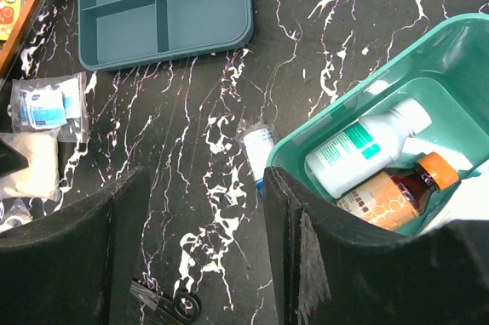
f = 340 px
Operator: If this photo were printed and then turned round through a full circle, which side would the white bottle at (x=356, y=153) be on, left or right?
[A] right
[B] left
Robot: [A]
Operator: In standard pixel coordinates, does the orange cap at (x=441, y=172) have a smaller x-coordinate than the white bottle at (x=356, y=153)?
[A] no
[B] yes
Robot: [A]
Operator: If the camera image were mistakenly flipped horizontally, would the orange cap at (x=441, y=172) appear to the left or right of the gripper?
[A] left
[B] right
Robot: [A]
